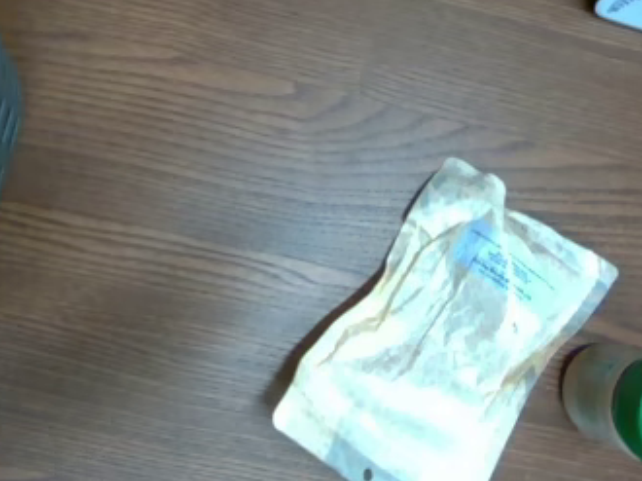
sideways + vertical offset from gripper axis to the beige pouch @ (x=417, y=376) The in-plane displacement from the gripper axis to the beige pouch @ (x=417, y=376) amounts to 0.077 m right and 0.232 m down.
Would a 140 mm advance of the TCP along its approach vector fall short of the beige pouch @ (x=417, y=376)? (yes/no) Yes.
